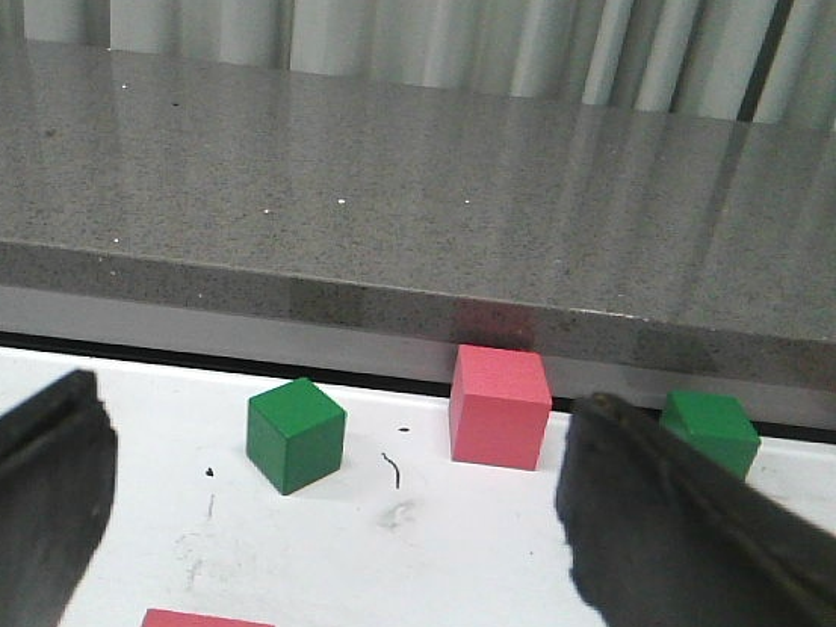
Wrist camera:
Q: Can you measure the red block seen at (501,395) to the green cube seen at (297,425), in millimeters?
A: 140 millimeters
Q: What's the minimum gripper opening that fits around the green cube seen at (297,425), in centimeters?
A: 7 centimeters
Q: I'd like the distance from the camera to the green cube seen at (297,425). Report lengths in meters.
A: 0.47 meters
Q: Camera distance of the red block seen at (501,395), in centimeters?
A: 50 centimeters
